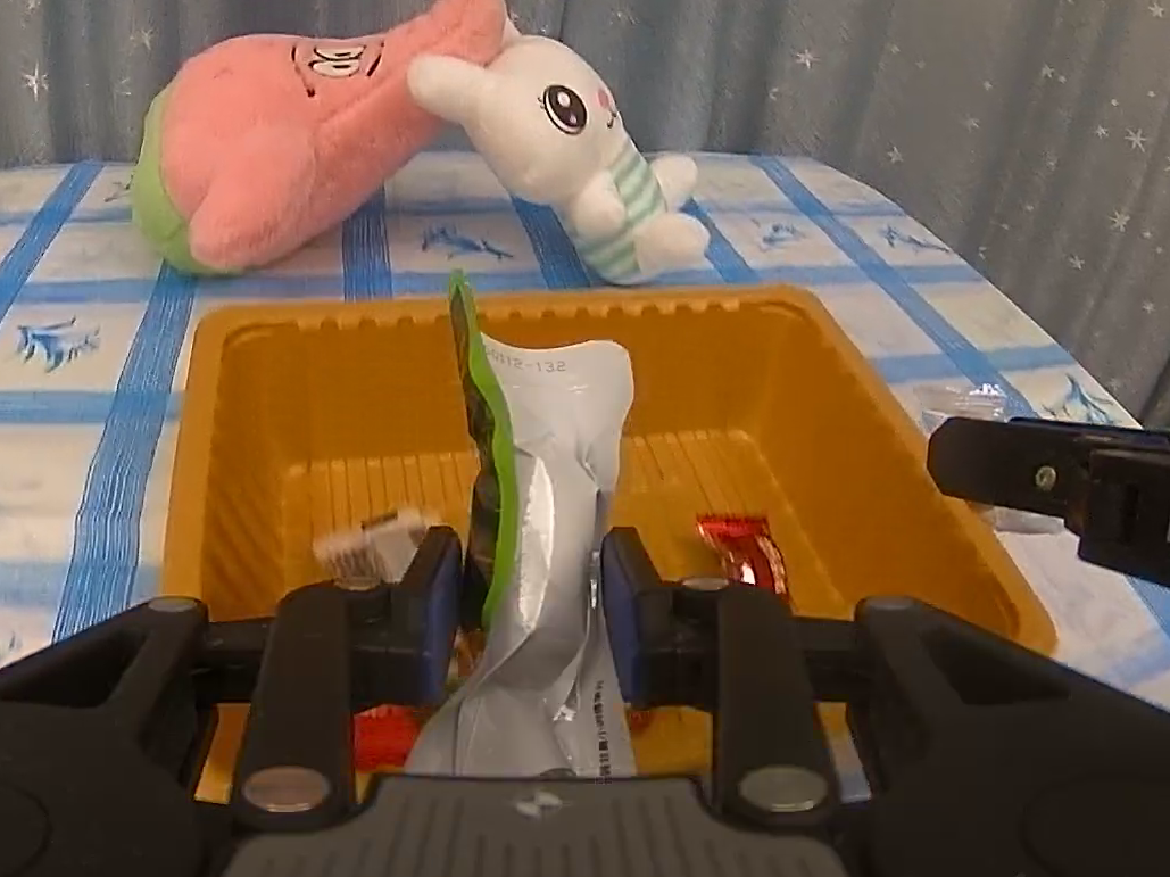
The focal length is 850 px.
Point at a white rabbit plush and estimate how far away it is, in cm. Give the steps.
Pixel: (536, 110)
Endpoints: (485, 66), (693, 262)
Size in the image = √((693 - 485)² + (262 - 66)²) = 286 px
Actual size ≈ 15.5 cm
Distance from the camera = focal length · actual size / size in the image = 850 · 15.5 / 286 = 46.1 cm
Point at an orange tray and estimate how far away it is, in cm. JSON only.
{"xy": [321, 418], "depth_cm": 33.9}
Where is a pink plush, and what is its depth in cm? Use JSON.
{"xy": [271, 135], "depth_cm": 41.8}
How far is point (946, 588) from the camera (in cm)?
26.5
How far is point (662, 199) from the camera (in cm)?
49.1
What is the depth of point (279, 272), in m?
0.484
